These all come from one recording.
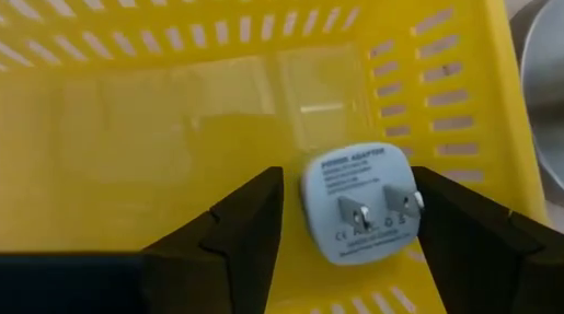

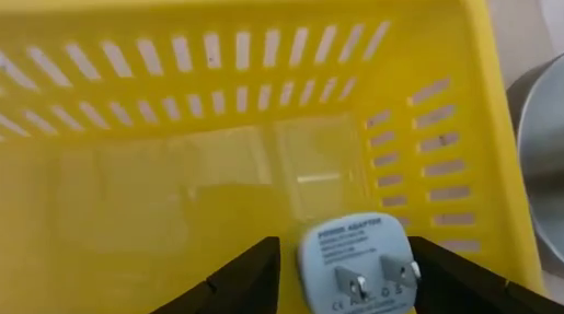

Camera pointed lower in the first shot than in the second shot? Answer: yes
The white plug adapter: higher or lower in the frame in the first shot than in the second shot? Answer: higher
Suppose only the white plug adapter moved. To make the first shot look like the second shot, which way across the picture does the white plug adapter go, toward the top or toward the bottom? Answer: toward the bottom
